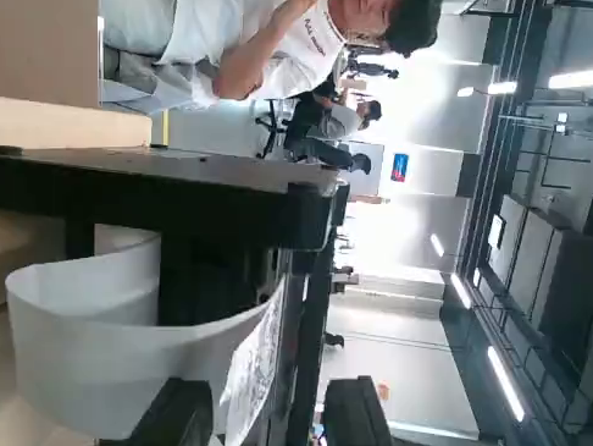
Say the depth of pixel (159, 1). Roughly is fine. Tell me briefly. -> About 1.0 m from the camera.
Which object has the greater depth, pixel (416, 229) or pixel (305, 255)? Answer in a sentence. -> Pixel (416, 229) is the more distant one.
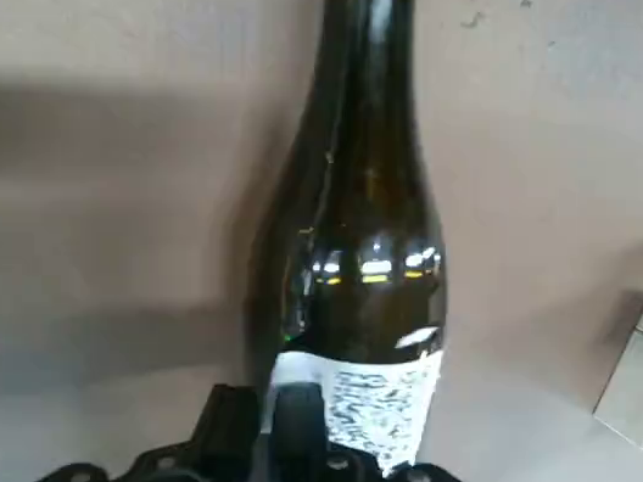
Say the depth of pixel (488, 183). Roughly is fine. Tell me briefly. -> About 0.3 m from the camera.
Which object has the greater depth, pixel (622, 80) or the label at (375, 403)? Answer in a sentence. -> Pixel (622, 80) is the more distant one.
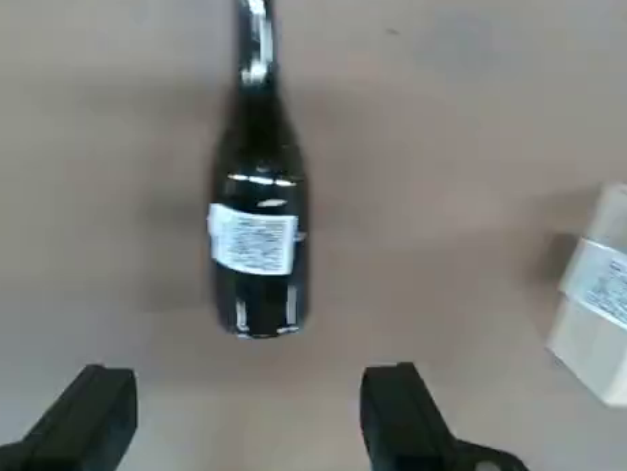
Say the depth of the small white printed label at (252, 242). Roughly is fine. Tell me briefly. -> About 0.4 m from the camera.
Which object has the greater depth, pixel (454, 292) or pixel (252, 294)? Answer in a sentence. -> Pixel (454, 292) is the more distant one.
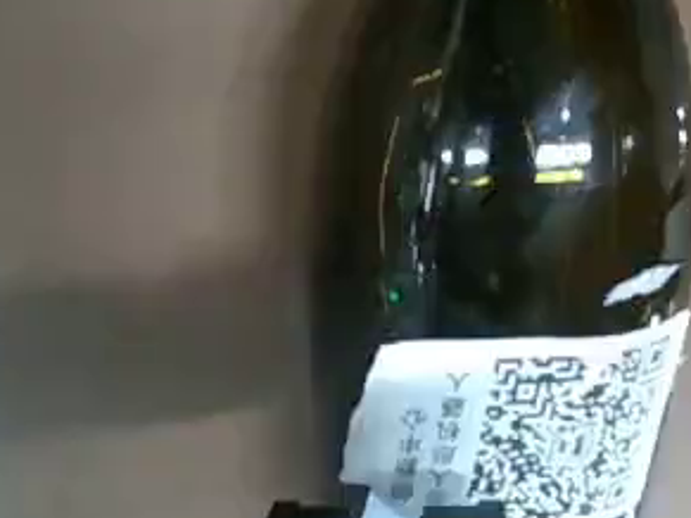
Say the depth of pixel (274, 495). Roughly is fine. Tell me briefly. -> About 0.3 m from the camera.
